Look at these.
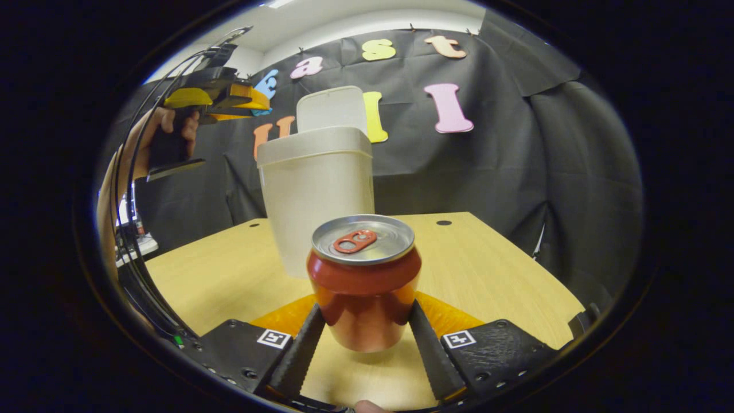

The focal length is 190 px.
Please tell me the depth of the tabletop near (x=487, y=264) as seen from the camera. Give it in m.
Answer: 0.301 m
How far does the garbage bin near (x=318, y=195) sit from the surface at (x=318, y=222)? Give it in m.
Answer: 0.053 m
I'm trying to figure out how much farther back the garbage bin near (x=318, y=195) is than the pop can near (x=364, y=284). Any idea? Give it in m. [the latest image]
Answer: 0.205 m
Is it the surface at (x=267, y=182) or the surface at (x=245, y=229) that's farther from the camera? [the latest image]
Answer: the surface at (x=245, y=229)
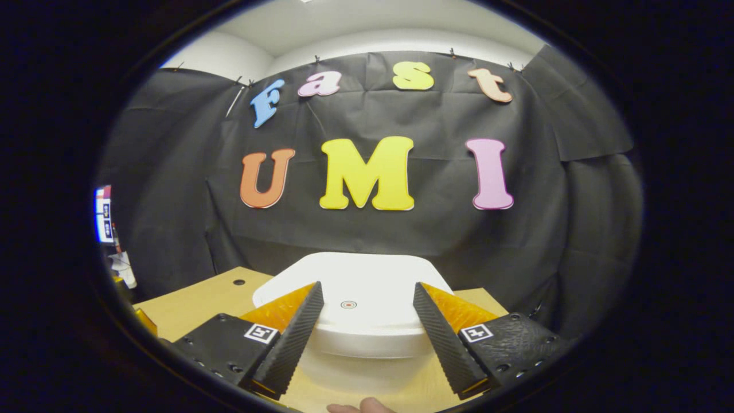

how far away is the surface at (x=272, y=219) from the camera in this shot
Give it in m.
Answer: 0.720 m
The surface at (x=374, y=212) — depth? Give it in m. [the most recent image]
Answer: 0.661 m
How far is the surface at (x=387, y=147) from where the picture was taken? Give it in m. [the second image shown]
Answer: 0.649 m
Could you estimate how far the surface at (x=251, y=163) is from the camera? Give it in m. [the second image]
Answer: 0.752 m
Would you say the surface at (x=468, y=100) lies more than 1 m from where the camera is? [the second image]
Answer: no
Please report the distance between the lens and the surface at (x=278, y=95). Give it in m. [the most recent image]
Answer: 0.740 m
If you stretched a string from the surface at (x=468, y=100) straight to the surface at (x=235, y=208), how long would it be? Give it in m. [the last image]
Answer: 1.254 m
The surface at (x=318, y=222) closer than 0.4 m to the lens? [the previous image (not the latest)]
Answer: yes
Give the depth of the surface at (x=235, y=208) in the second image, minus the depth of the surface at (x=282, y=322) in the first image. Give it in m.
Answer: 0.673 m
